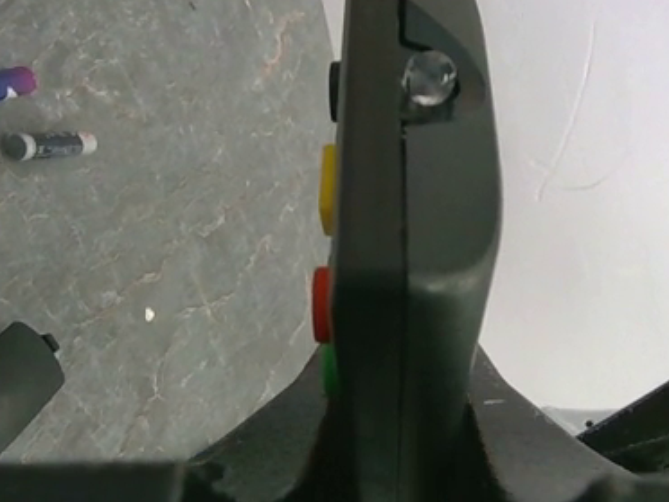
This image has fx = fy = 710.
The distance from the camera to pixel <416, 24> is 7.1 cm.
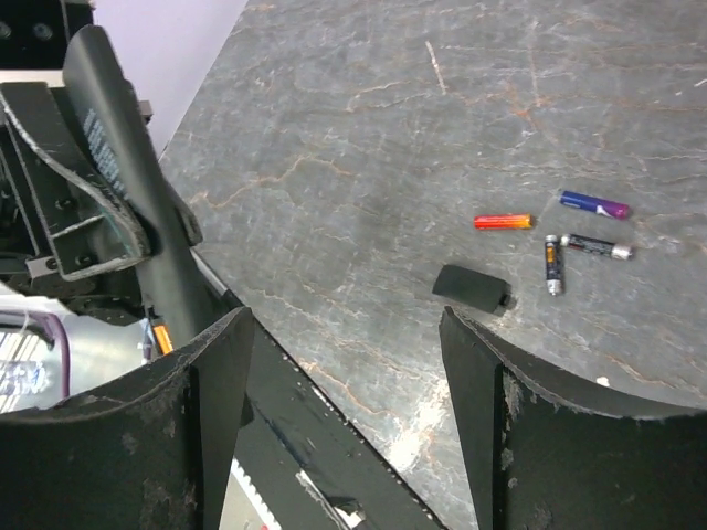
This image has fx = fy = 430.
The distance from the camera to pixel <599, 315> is 28.8 cm.
